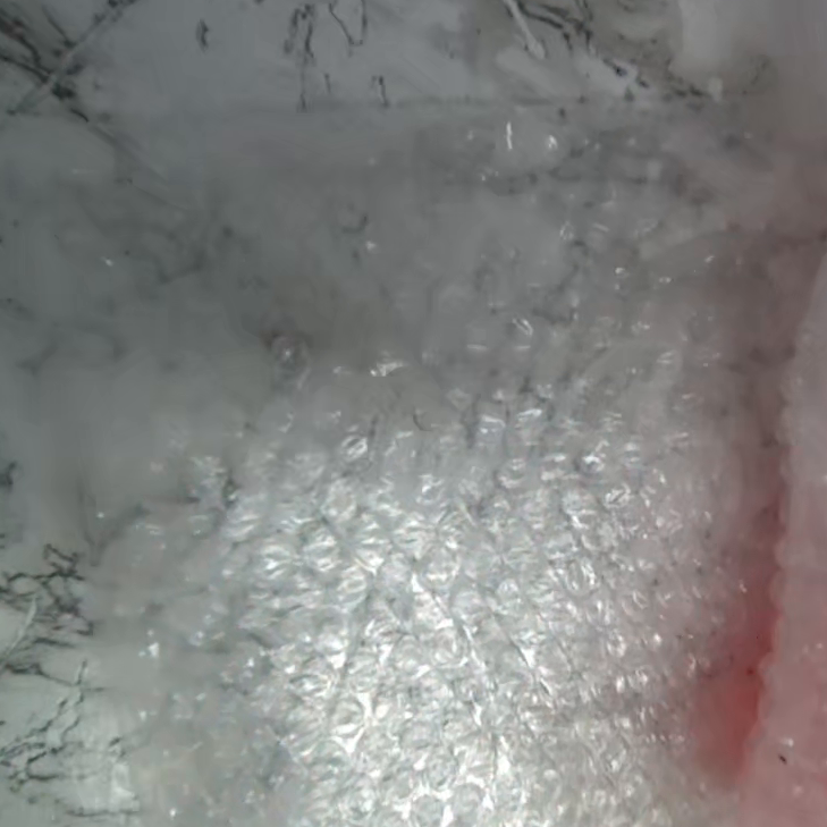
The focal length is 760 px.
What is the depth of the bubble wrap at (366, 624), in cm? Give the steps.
True span ≈ 14.7 cm
Opposite edges: (106, 588), (709, 673)
Span in pixels = √((709 − 106)² + (673 − 588)²) = 609 px
Distance = focal length × true span / span in pixels = 760 × 14.7 / 609 = 18.3 cm
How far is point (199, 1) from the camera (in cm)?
14.1
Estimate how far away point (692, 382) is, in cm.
18.7
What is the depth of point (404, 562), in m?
0.17
